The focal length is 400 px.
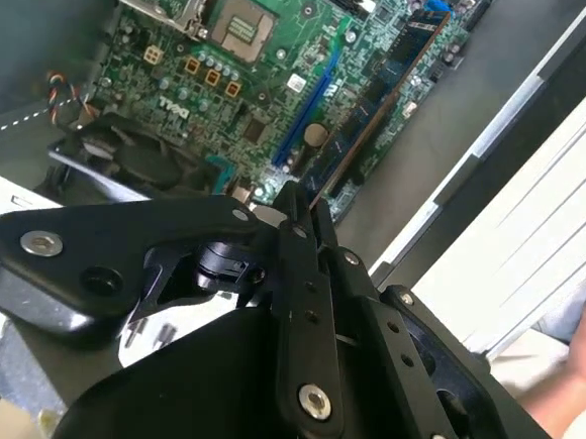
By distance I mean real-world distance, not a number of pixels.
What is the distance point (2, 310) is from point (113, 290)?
0.018 meters

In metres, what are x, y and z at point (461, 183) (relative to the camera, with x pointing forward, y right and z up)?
(0.213, 0.090, 0.019)

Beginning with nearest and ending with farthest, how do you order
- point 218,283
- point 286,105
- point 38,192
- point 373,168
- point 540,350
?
point 218,283 → point 38,192 → point 286,105 → point 373,168 → point 540,350

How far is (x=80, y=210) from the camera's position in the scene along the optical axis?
8.2 centimetres

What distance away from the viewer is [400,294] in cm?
11.4

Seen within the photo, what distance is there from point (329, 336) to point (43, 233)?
0.187 ft

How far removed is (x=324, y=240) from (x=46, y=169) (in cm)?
19.5

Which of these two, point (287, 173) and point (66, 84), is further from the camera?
point (287, 173)

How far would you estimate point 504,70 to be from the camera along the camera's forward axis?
0.842 feet

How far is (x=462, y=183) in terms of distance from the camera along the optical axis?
21.3cm

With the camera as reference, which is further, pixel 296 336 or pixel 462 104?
pixel 462 104

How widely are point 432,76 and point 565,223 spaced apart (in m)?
0.233

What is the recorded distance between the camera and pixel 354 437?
66mm

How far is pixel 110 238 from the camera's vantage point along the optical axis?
79 millimetres

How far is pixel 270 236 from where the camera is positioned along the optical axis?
117mm

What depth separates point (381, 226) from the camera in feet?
1.027

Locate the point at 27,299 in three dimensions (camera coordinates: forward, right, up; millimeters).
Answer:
(64, -43, -13)

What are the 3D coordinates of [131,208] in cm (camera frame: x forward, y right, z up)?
(9.1, -3.7, 0.3)

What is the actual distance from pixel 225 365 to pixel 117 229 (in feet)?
0.119

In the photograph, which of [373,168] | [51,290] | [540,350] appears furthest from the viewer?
[540,350]

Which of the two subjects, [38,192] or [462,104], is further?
[462,104]

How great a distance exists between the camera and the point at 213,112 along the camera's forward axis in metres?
0.345

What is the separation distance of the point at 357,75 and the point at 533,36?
129 millimetres
